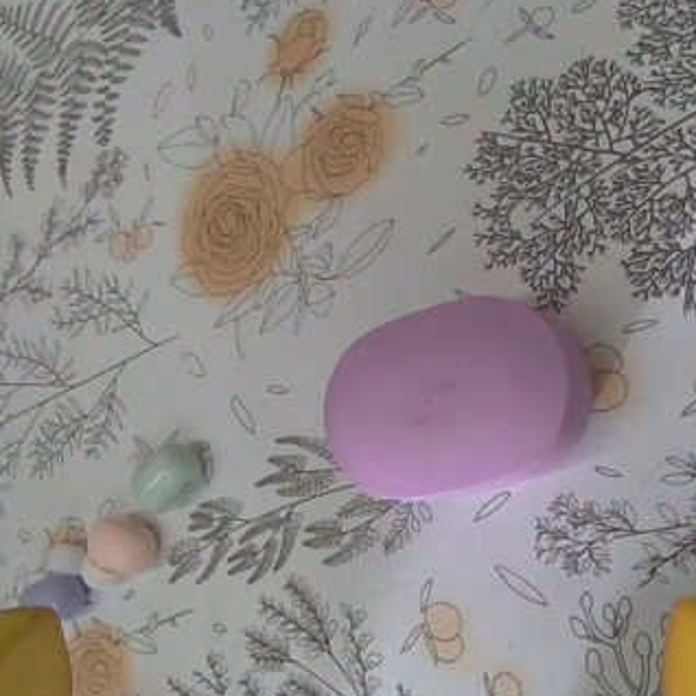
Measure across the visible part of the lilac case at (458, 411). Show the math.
Physical size ≈ 4.0 cm
Opposite edges: (447, 303), (466, 490)
Size in pixels = √((466 − 447)² + (490 − 303)²) = 188 px
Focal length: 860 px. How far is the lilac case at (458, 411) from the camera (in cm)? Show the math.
Depth = focal length × physical size / size in pixels = 860 × 4.0 / 188 = 18.3 cm
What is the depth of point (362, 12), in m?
0.24
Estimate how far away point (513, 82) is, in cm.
21.4
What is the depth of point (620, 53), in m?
0.20
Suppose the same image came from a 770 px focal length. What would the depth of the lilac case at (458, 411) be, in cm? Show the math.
Depth = focal length × physical size / size in pixels = 770 × 4.0 / 188 = 16.4 cm
